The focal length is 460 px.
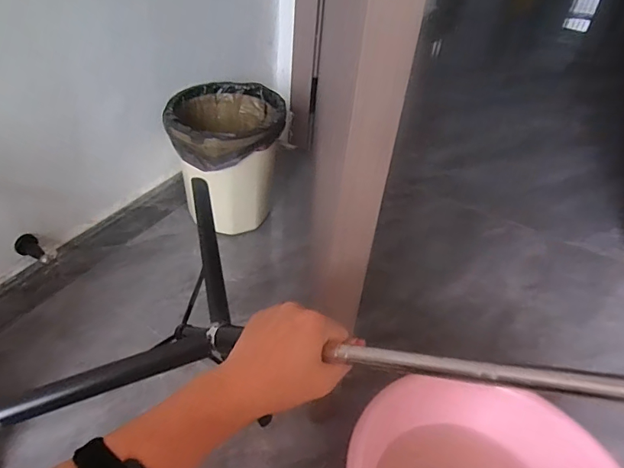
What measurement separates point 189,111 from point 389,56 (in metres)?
0.836

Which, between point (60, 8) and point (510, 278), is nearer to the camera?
point (60, 8)

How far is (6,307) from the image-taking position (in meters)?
0.839

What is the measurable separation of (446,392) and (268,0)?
109.8cm

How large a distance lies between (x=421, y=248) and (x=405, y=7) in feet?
2.766

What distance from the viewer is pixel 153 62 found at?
100.1 centimetres

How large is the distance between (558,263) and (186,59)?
3.475ft

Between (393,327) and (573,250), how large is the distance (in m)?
0.589

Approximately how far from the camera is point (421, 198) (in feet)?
4.298

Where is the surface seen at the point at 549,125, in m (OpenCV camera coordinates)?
(0.895, -0.411, 1.818)

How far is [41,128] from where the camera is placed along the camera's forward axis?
0.832 metres

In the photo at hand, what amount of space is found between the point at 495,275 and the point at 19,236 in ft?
3.476

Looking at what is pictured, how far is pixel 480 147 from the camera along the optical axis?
157.5 centimetres

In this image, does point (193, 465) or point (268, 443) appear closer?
point (193, 465)

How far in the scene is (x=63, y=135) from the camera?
34.53 inches

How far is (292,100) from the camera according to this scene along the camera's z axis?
1.465m

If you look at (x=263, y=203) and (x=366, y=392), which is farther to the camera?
(x=263, y=203)

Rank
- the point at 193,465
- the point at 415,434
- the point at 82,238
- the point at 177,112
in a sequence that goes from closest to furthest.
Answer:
the point at 193,465 < the point at 415,434 < the point at 82,238 < the point at 177,112

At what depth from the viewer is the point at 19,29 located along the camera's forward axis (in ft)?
2.349

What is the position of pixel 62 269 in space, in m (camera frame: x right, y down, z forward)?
(-0.535, 0.075, 0.934)

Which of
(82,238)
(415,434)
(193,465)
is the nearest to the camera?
(193,465)

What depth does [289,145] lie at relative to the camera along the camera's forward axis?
1.532 meters

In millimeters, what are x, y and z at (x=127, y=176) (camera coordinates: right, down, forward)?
(-424, -132, 1019)
